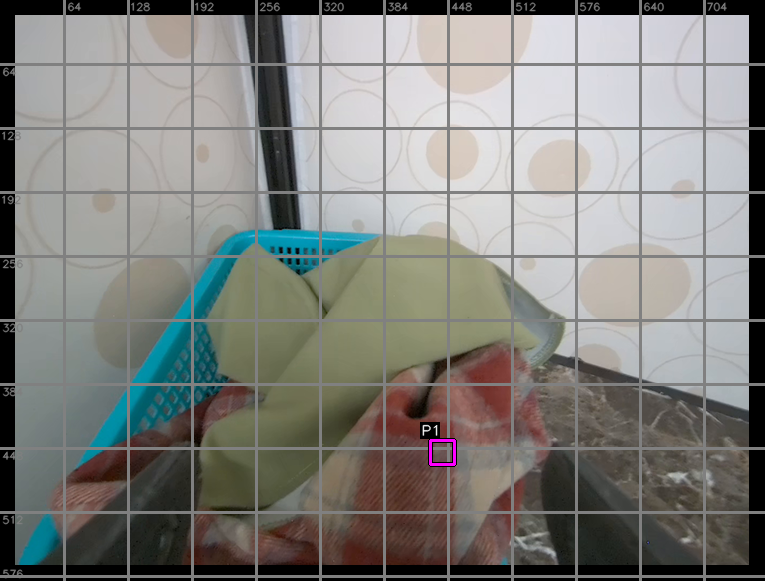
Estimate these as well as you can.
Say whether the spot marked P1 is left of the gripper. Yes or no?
No.
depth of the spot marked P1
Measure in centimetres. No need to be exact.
16 centimetres.
